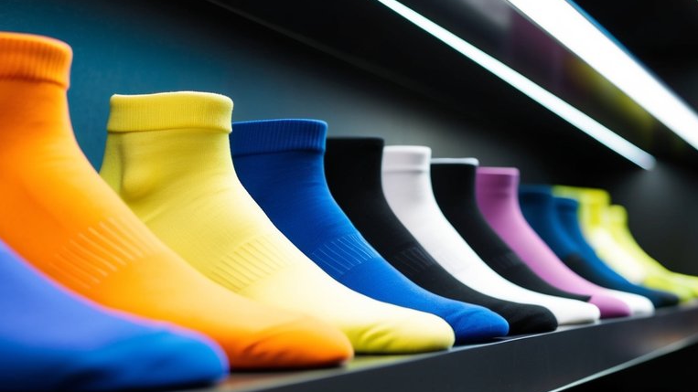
(1) Let me know the depth of the orange sock at (69, 199). (in inches) Answer in JSON.
Solution: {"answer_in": 34.2}
(2) Guess how far the black sock at (398, 239) is from the lens. (in inches) Answer in JSON.
Solution: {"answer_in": 47.3}
(3) I want the one farther from the camera, the white sock at (451, 243) or the blue sock at (328, 227). Answer in JSON.
Solution: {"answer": "white sock"}
